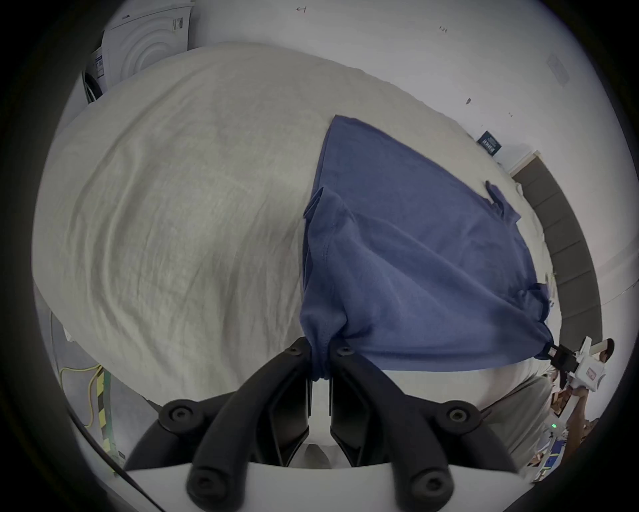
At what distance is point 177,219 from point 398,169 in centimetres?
27.5

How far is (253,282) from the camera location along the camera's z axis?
0.133 metres

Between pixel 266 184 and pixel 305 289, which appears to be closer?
pixel 305 289

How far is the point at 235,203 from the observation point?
0.499 feet

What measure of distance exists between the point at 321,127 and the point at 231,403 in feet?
0.986

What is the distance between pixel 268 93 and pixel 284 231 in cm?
28.1

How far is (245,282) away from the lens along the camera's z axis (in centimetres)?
13.1

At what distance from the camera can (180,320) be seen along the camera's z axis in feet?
0.351

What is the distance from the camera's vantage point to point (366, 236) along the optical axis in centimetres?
17.6

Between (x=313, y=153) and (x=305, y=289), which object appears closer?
(x=305, y=289)

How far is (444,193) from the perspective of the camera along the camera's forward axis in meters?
0.256

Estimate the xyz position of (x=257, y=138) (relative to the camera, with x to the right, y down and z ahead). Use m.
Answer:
(-0.075, -0.141, 0.189)

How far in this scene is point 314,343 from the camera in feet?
0.329

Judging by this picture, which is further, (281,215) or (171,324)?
(281,215)

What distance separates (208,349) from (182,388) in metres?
0.040

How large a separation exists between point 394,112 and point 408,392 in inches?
21.10

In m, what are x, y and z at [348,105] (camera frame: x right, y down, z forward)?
(0.056, -0.294, 0.288)

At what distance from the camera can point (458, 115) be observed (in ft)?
2.198

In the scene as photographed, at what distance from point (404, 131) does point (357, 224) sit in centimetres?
30.4

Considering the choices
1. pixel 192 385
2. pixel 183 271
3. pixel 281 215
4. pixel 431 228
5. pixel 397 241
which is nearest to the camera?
pixel 192 385

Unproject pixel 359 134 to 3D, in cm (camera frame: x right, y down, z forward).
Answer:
(6.1, -18.7, 24.6)

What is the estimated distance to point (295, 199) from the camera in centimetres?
17.1

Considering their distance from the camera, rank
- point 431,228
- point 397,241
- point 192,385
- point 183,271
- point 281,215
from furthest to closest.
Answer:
point 431,228, point 397,241, point 281,215, point 183,271, point 192,385
